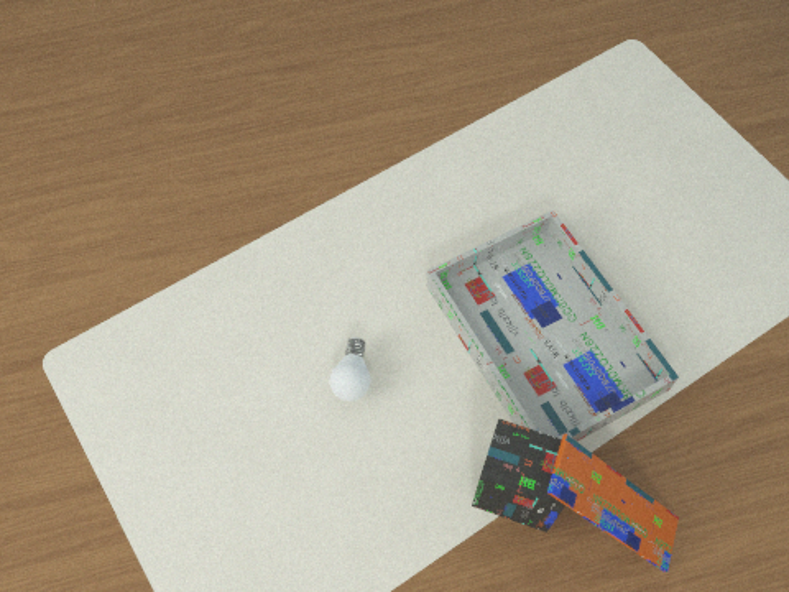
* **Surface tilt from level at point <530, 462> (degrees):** 0
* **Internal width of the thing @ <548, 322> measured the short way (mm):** 125
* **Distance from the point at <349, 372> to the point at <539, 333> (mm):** 178
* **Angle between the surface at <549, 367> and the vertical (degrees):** 90
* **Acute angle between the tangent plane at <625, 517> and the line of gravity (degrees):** 48
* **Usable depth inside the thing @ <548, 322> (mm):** 25
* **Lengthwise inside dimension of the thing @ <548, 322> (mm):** 181
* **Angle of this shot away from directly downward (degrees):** 28
